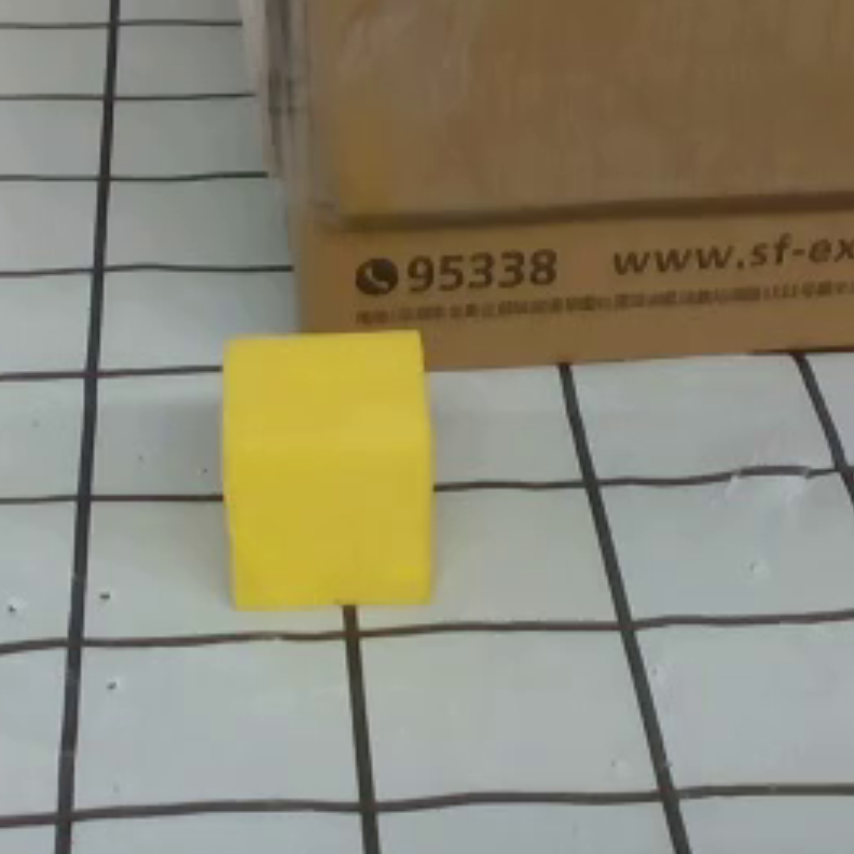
Q: What depth would a depth sensor at the camera report for the yellow cube?
(A) 21.0 inches (B) 13.8 inches (C) 9.1 inches
A: B
Q: How about the yellow cube, does it exceed 0.7 inches across?
(A) Yes (B) No
A: A
